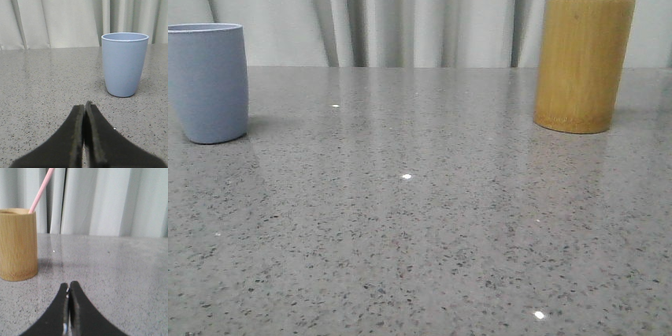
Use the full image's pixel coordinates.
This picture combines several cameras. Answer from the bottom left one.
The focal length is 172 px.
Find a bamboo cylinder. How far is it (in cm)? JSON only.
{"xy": [16, 243], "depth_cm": 31.0}
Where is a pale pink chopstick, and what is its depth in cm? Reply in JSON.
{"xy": [41, 190], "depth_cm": 30.6}
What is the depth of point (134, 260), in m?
0.453
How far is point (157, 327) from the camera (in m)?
0.236
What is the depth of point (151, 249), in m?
0.547
